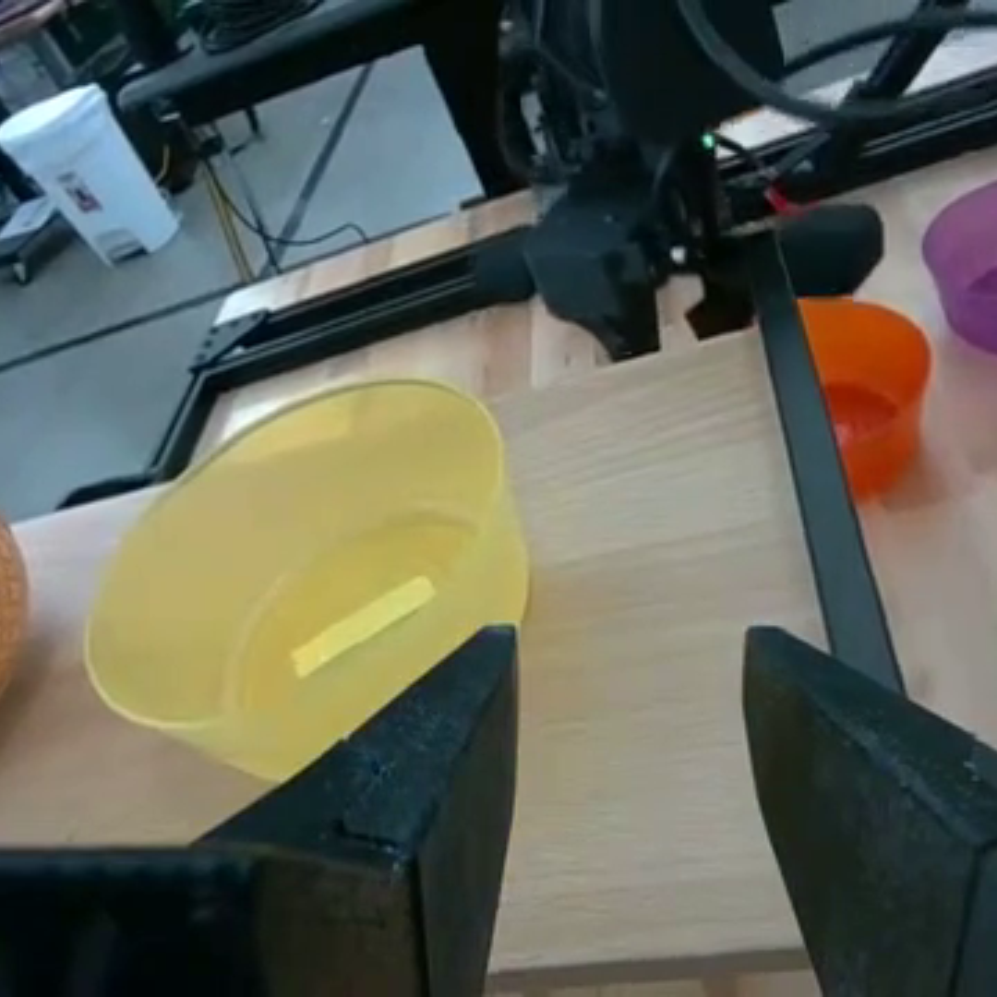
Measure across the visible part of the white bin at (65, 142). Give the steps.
Real span ≈ 40.4 cm
Edges: (51, 201), (134, 153)
Span in the image = √((134 - 51)² + (201 - 153)²) = 96 px
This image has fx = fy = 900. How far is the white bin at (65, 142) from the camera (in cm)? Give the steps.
Depth = focal length × real span / span in the image = 900 × 40.4 / 96 = 378.8 cm
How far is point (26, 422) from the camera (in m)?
3.019
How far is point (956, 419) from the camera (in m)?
0.443
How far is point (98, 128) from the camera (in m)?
3.552
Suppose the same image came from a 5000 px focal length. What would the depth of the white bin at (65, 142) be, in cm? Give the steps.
Depth = focal length × real span / span in the image = 5000 × 40.4 / 96 = 2104.2 cm
